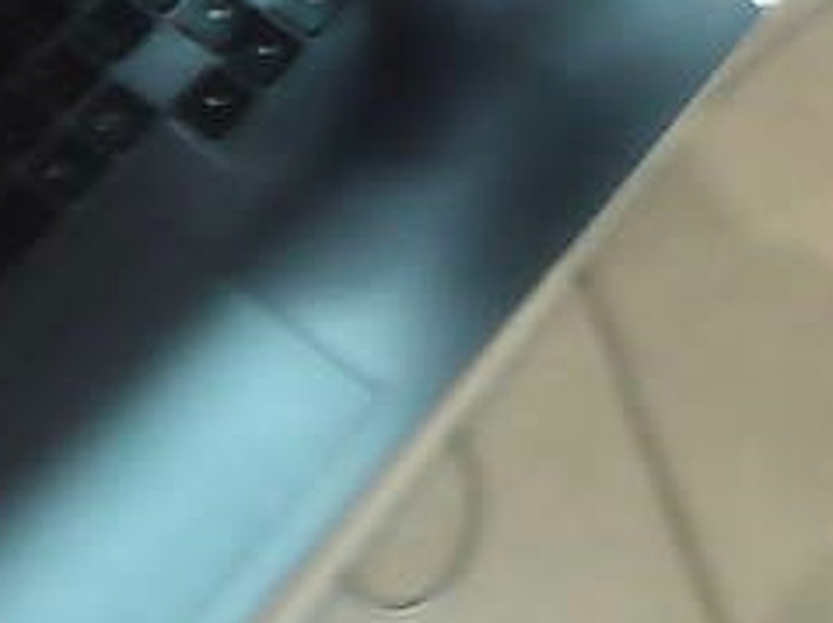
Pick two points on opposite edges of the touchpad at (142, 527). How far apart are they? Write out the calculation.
True span ≈ 6.6 cm
Edges: (8, 426), (220, 587)
Apparent span = √((220 − 8)² + (587 − 426)²) = 266 px
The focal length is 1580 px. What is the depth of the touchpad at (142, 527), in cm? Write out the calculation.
Distance from the camera = focal length × true span ÷ apparent span = 1580 × 6.6 ÷ 266 = 39.2 cm
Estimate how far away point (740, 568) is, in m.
1.183
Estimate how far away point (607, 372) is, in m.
1.228
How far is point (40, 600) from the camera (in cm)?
37.6
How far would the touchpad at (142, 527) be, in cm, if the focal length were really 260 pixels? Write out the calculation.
Distance from the camera = focal length × true span ÷ apparent span = 260 × 6.6 ÷ 266 = 6.5 cm
